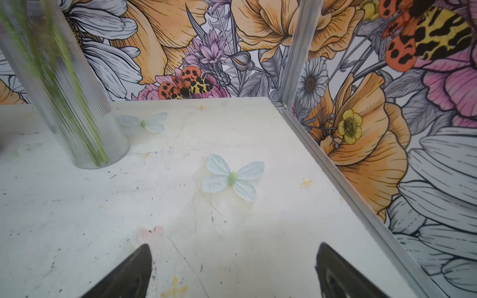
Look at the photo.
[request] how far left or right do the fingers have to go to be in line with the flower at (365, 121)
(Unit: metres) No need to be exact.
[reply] right: 0.25m
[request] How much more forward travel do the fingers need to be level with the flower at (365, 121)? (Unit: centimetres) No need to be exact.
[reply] 24cm
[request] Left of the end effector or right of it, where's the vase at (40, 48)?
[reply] left
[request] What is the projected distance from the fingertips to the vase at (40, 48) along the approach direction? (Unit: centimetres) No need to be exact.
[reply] 16cm
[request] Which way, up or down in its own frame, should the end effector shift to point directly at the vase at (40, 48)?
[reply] up
